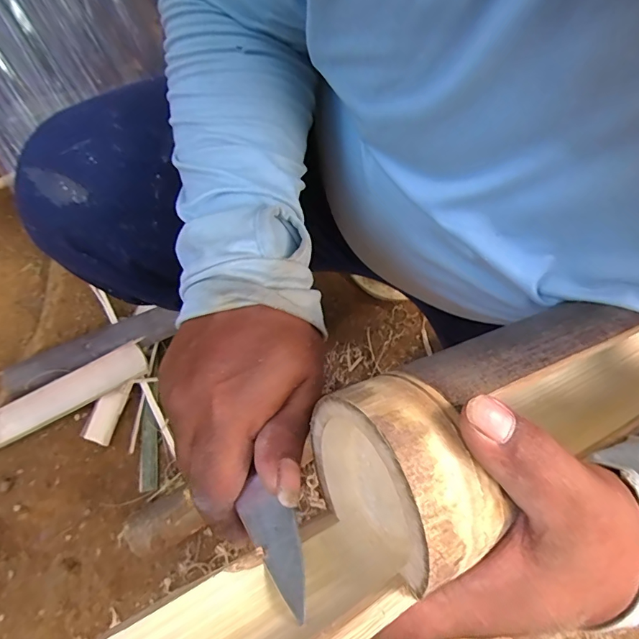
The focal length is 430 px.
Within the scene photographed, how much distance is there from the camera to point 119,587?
2.345 ft

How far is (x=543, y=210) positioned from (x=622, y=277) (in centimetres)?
5.1

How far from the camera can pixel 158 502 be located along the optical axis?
708mm

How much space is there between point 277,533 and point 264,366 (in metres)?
0.072

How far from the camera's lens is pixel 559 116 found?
0.179 m

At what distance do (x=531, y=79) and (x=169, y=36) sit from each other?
223mm

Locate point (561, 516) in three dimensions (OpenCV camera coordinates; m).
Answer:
(0.084, 0.068, 0.151)

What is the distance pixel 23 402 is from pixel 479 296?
846 millimetres

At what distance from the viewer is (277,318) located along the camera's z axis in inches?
8.88

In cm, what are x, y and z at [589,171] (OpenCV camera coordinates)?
(12.2, -6.7, 19.1)

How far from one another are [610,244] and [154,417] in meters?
0.762

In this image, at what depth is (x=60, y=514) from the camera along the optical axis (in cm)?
76.6

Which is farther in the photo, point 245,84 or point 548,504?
point 245,84

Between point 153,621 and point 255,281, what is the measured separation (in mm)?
149

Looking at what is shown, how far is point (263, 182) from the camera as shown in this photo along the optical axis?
0.254m

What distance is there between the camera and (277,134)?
26.4cm

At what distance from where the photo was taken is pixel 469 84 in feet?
0.599

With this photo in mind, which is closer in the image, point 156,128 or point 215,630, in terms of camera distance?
point 215,630

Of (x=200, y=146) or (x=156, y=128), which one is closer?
(x=200, y=146)

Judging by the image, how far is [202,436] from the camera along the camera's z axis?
204 millimetres

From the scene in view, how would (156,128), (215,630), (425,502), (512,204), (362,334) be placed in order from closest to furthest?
(425,502) < (215,630) < (512,204) < (156,128) < (362,334)

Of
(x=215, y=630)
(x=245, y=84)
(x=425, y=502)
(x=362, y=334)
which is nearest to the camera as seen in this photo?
(x=425, y=502)

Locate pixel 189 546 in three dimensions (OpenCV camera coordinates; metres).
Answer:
(-0.212, 0.369, 0.727)
